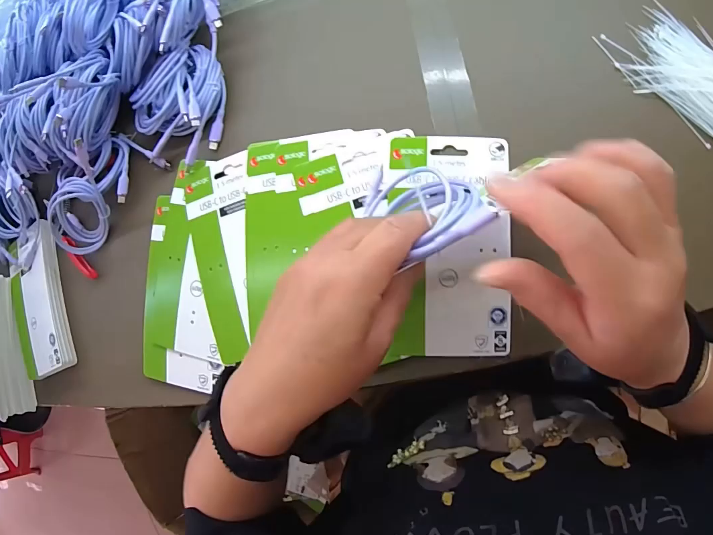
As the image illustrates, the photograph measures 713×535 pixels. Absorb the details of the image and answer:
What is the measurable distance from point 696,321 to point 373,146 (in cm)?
27.7

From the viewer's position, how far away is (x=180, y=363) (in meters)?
0.365

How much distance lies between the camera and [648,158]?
130 mm

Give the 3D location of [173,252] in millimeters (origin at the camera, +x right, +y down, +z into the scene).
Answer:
(-178, -14, 370)

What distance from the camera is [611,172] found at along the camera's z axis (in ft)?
0.426

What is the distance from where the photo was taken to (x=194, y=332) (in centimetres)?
36.2

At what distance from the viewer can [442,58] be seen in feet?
1.102

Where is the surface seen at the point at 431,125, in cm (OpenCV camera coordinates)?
(6.1, -12.2, 33.3)

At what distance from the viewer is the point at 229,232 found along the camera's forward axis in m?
0.359

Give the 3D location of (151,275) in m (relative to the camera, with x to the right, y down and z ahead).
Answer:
(-0.207, 0.009, 0.376)

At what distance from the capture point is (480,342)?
31.2 cm

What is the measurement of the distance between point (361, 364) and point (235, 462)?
100 millimetres

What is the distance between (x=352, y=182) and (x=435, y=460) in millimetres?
228

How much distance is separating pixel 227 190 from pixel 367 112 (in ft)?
0.479

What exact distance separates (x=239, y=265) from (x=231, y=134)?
0.573 feet

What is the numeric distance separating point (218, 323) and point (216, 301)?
2.0 cm

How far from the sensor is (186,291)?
0.365m

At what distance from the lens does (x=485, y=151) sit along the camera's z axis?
0.321 metres
